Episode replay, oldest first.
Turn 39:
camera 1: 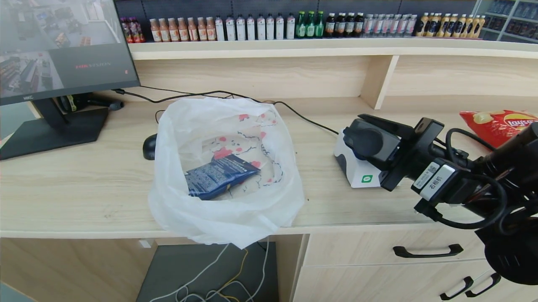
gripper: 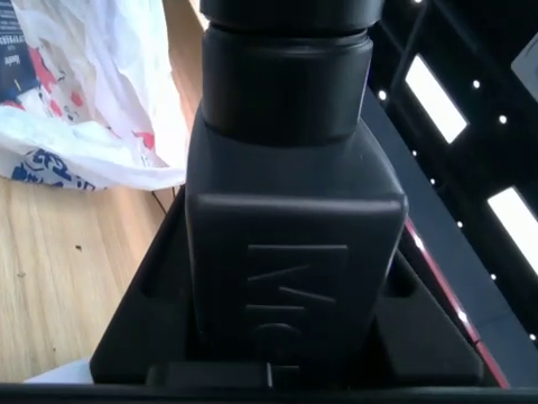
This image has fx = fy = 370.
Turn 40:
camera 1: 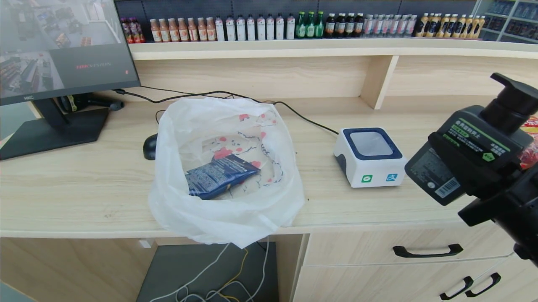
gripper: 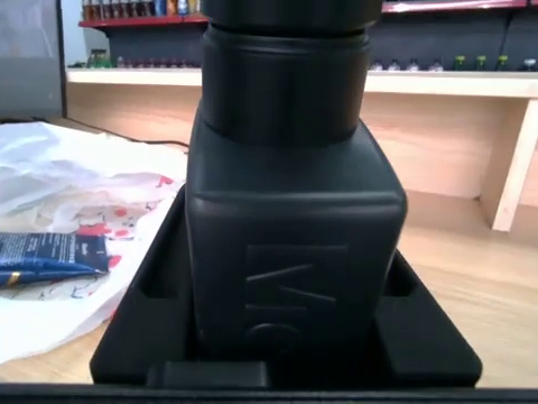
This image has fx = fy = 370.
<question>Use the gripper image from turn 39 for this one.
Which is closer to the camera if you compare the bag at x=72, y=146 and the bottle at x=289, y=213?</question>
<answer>The bottle is closer.</answer>
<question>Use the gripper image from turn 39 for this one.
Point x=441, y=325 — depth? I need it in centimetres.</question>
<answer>The depth is 7.9cm.</answer>
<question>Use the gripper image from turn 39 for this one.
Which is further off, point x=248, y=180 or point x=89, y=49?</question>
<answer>The farther one is point x=89, y=49.</answer>
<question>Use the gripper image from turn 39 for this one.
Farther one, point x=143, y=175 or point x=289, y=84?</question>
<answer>Point x=143, y=175 is further away.</answer>
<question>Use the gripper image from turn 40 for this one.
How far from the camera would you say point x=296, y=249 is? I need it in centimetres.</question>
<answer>It's about 6.4cm away.</answer>
